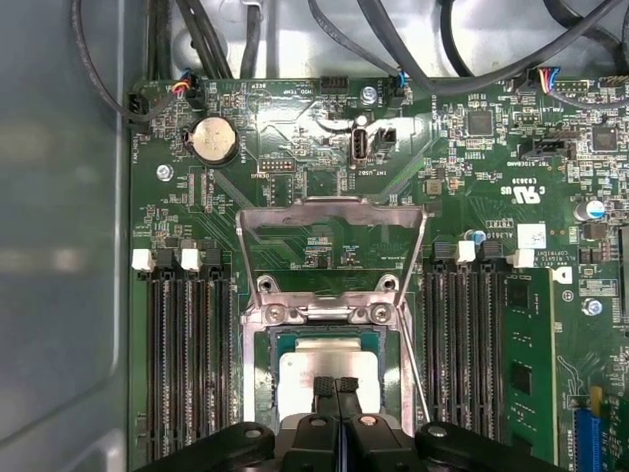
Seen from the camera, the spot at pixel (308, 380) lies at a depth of 167 mm.
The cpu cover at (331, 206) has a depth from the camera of 122 mm.
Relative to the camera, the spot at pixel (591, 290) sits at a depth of 180 mm.
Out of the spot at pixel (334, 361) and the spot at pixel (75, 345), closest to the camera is the spot at pixel (75, 345).
